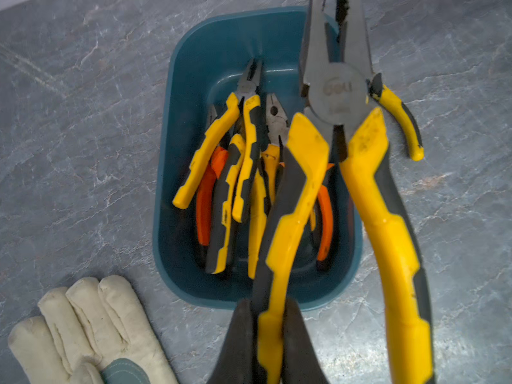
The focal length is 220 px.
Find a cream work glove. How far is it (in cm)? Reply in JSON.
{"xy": [91, 334], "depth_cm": 22.7}
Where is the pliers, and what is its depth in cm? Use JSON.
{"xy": [350, 135], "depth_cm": 6.9}
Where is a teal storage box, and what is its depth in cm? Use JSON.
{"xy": [213, 52], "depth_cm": 22.9}
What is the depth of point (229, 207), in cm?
18.4
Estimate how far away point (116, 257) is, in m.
0.250
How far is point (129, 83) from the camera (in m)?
0.292
